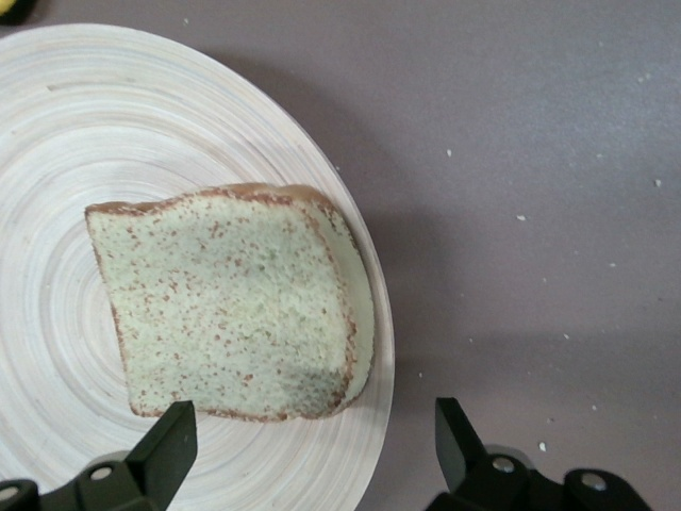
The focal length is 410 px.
Q1. Gripper aimed at the bread near <229, 303>, within 30 mm?
A1. no

Q2. How big a vertical shift, in the gripper's frame, aims the gripper at the plate near <64, 139>? Use millimetres. Reply in plain English.
A2. 115 mm up in the tool frame.

Q3. What's the left-right separation from the fingertips to the plate near <64, 139>? Use millimetres. Reply in plain English.
A3. My estimate is 135 mm left.

